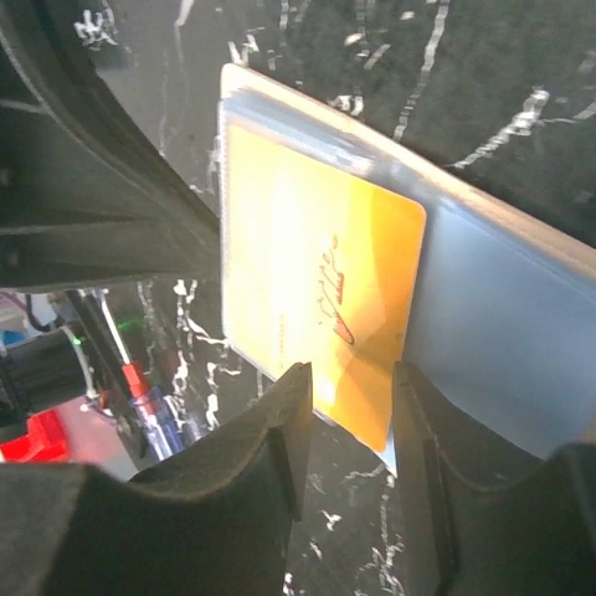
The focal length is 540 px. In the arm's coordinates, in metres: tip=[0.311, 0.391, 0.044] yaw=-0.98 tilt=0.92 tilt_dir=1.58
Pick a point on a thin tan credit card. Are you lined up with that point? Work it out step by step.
Thin tan credit card: at (323, 232)
Going straight down, the gripper lands at: (370, 349)
Gap right in the image ≈ -0.018 m
Gap up in the image ≈ 0.032 m
Image right, in the arm's axes = (cos(yaw), sin(yaw)) = (cos(-0.98), sin(-0.98)) = (0.557, -0.830)
Image up, in the arm's axes = (-sin(yaw), cos(yaw)) = (0.830, 0.557)
Move = gap right × image right + gap up × image up = -0.018 × (0.557, -0.830) + 0.032 × (0.830, 0.557) = (0.017, 0.033) m
Goal = tip + move = (0.311, 0.391) + (0.017, 0.033) = (0.328, 0.424) m
Length of the move = √(0.017² + 0.033²) = 0.037 m
Lined up (within 0.02 m)? 0.037 ≥ 0.02, so no
